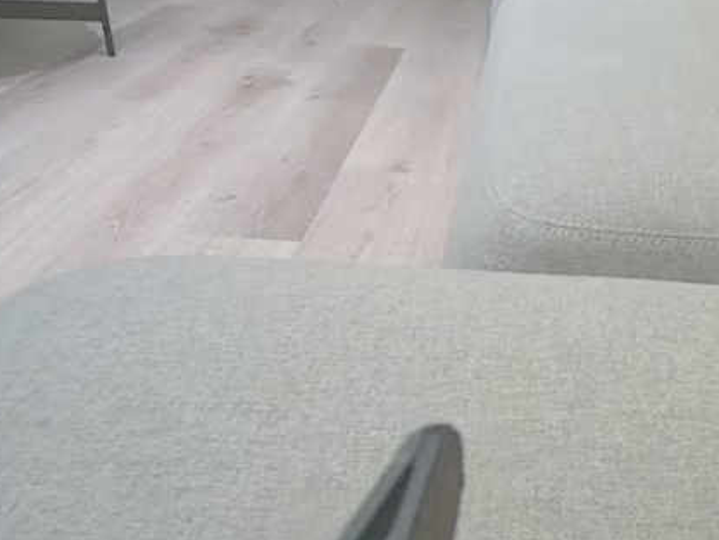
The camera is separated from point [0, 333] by 436 mm.
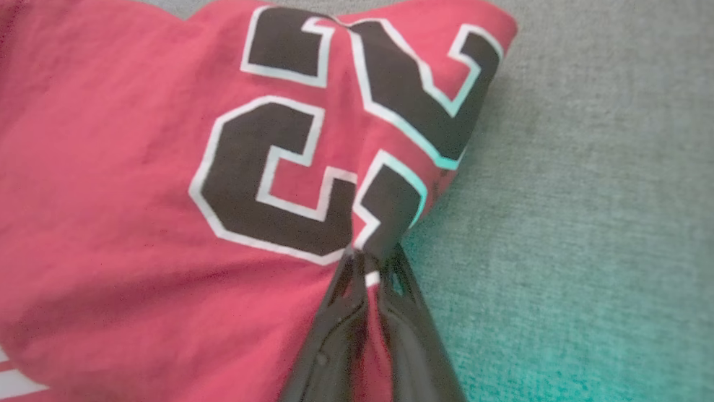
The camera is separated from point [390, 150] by 88 mm.
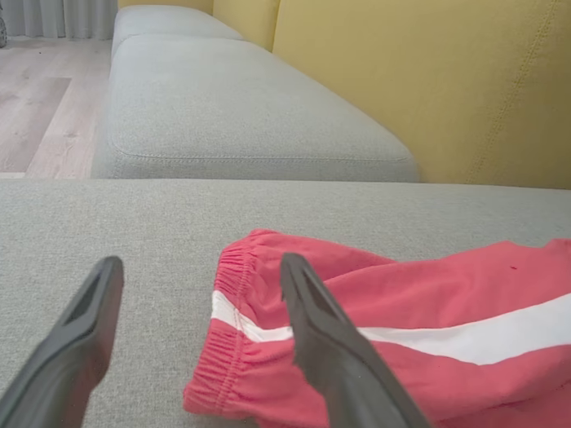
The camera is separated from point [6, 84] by 1853 mm.
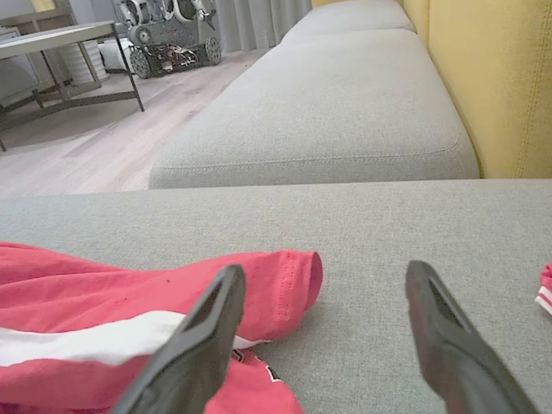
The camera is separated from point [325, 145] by 644 mm.
